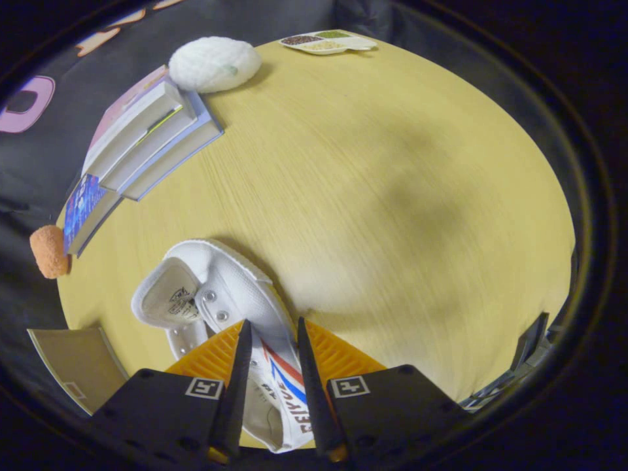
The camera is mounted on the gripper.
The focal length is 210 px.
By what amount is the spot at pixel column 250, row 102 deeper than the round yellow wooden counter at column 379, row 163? roughly 43 mm
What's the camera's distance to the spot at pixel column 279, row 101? roughly 210 mm
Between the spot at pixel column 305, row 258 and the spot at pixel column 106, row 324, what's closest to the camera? the spot at pixel column 305, row 258
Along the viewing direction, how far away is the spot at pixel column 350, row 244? roughly 168 mm
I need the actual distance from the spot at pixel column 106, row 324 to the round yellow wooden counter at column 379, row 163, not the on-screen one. roughly 494 mm
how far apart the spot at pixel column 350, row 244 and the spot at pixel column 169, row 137 roughly 239 mm
